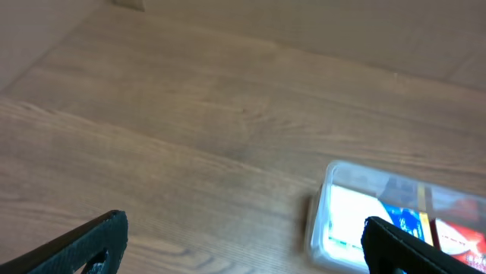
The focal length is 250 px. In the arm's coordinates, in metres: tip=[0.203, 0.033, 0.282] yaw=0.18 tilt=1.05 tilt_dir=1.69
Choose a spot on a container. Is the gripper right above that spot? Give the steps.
Container: pixel (449, 205)
Where the gripper would land: below the picture
Gap right in the picture ≈ 0.320 m
Gap up in the picture ≈ 0.091 m
Picture right, in the arm's axes = (cos(yaw), sin(yaw)) = (cos(0.18), sin(0.18)) = (0.984, 0.179)
Picture up, in the arm's axes = (-sin(yaw), cos(yaw)) = (-0.179, 0.984)
Move = gap right × picture right + gap up × picture up = 0.320 × (0.984, 0.179) + 0.091 × (-0.179, 0.984) = (0.299, 0.147) m
Target = tip + move = (0.203, 0.033) + (0.299, 0.147) = (0.502, 0.180) m
Distance to move = √(0.299² + 0.147²) = 0.333 m
Lined up (within 0.02 m)? 0.333 ≥ 0.02, so no
